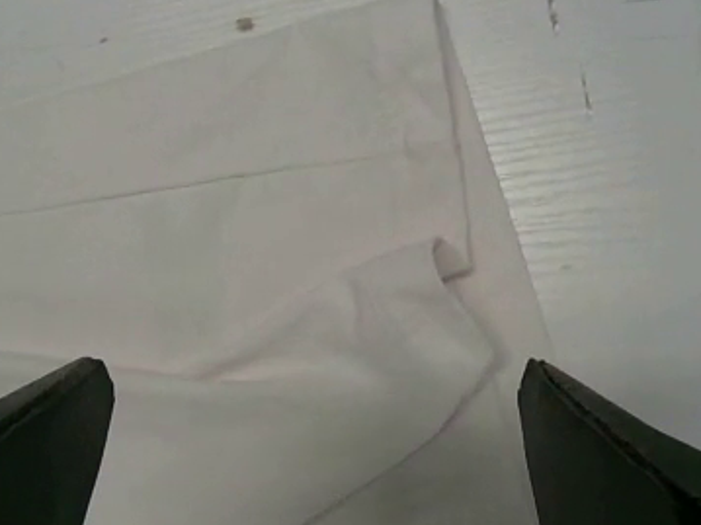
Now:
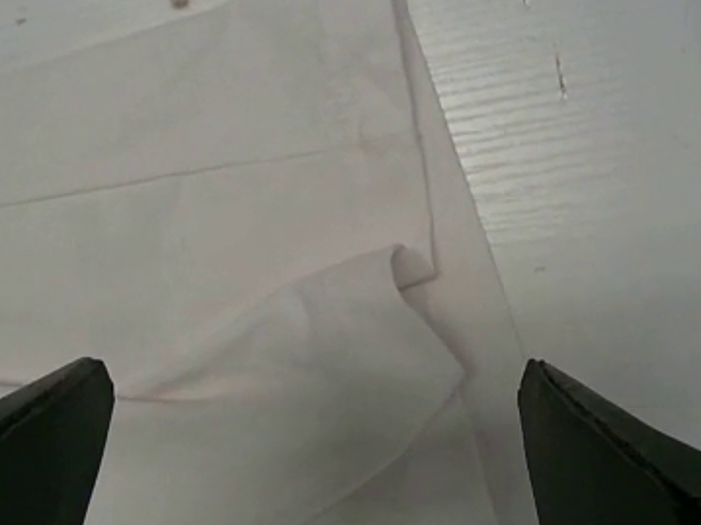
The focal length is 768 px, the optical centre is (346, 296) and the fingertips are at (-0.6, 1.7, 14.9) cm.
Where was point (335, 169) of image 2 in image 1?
[381, 173]
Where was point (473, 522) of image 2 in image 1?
[505, 500]
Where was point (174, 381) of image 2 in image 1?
[229, 363]
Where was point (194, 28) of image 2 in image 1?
[257, 47]
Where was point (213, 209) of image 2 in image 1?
[270, 207]
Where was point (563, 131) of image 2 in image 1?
[589, 143]
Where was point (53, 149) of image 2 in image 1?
[125, 153]
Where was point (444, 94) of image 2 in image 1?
[481, 109]
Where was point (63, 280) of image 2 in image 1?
[130, 269]
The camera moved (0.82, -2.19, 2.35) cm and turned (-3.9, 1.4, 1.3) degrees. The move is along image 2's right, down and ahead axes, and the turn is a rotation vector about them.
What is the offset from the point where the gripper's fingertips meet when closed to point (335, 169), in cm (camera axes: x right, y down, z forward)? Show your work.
Match in image 1: (381, 173)
Lens distortion: small
Corrected for the turn = (381, 173) rotated by (3.9, -1.4, -1.3) degrees = (359, 118)
Disparity in y = 118 − 169 = -51 px
Pixels from centre = 118 − 296 = -178 px
Depth = (focal length × move down − pixels from centre × move ahead) ÷ disparity = (768 × (-2.19) − (-178) × 2.35) ÷ (-51) = (-1681.92 − (-418.3)) ÷ (-51) = -1263.62 ÷ (-51) = 24.8 cm
Right of the camera = (x − centre x) × depth ÷ focal length = (335 − 346) × 24.8 ÷ 768 = -0.4 cm
Down from the camera = (y − centre y) × depth ÷ focal length = (169 − 296) × 24.8 ÷ 768 = -4.1 cm
Offset = (right, down, depth) − fingertips = (-0.4, -4.1, 24.8) − (-0.6, 1.7, 14.9) = (0.2, -5.8, 9.9) cm
Is that point where the fingertips would close? no
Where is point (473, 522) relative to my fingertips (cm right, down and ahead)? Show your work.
Match in image 1: (505, 500)
Lens distortion: small
Corrected for the turn = (505, 500) rotated by (3.9, -1.4, -1.3) degrees = (487, 441)
Disparity in y = 441 − 522 = -81 px
Pixels from centre = 441 − 296 = 145 px
Depth = (focal length × move down − pixels from centre × move ahead) ÷ disparity = (768 × (-2.19) − 145 × 2.35) ÷ (-81) = (-1681.92 − 340.75) ÷ (-81) = -2022.67 ÷ (-81) = 25.0 cm
Right of the camera = (x − centre x) × depth ÷ focal length = (473 − 346) × 25.0 ÷ 768 = 4.1 cm
Down from the camera = (y − centre y) × depth ÷ focal length = (522 − 296) × 25.0 ÷ 768 = 7.4 cm
Offset = (right, down, depth) − fingertips = (4.1, 7.4, 25.0) − (-0.6, 1.7, 14.9) = (4.7, 5.7, 10.1) cm
Is that point where the fingertips would close? no
